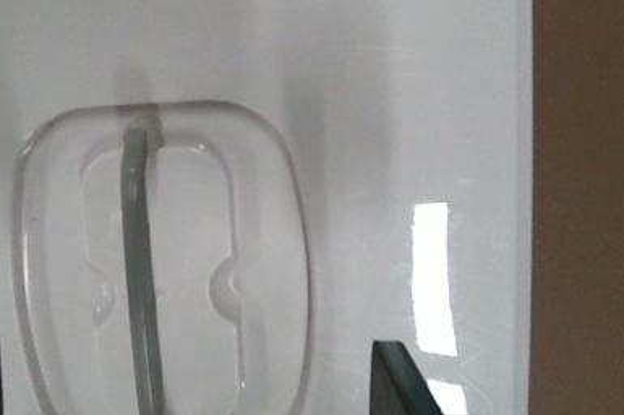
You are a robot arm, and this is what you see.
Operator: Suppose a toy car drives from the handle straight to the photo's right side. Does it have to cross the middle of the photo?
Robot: Yes
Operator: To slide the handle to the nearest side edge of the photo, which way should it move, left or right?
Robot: Left
